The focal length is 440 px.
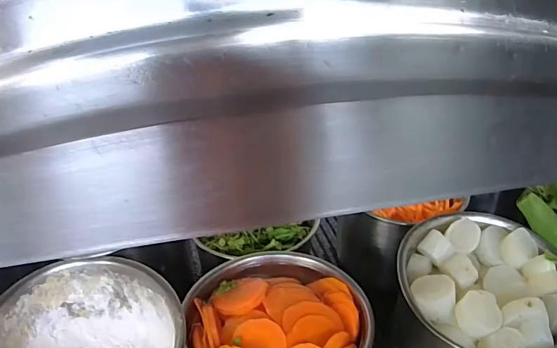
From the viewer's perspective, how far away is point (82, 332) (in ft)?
1.078

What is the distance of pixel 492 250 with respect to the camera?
333mm

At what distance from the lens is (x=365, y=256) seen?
0.421 meters

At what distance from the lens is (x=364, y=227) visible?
16.55 inches

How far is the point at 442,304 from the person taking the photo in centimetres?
27.9

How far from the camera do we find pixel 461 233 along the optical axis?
13.36 inches

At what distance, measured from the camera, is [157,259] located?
363 millimetres

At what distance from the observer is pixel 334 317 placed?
299 millimetres

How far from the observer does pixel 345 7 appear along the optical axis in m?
0.112
